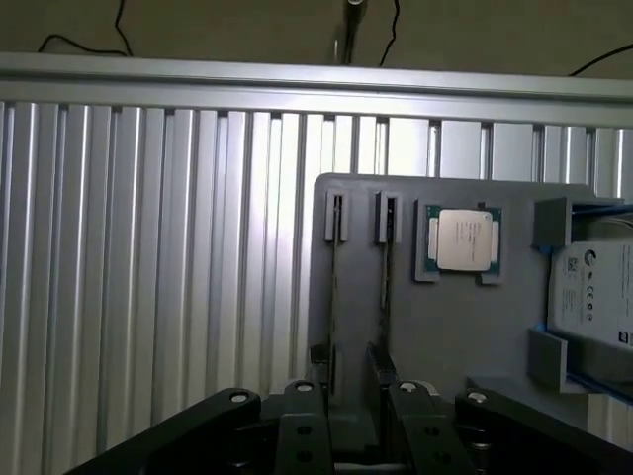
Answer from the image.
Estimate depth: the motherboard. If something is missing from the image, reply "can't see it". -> can't see it
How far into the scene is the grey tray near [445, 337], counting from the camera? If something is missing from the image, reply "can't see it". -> roughly 281 mm
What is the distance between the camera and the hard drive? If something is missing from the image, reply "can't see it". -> roughly 232 mm
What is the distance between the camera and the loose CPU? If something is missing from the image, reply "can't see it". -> roughly 269 mm
